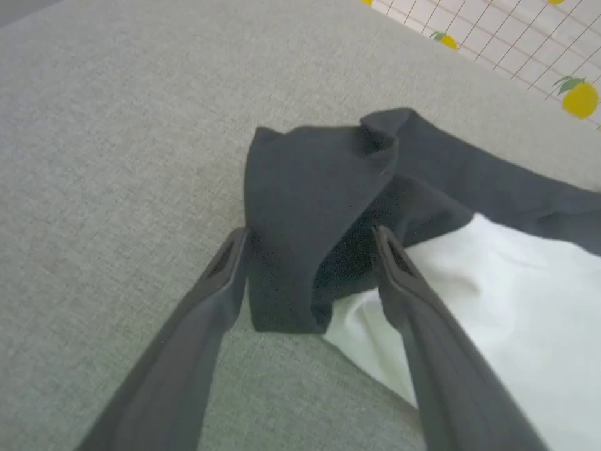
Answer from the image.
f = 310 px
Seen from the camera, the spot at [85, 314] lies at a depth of 12.6 cm.
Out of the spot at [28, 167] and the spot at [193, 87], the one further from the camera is the spot at [193, 87].
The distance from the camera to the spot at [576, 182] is 23.8 cm.
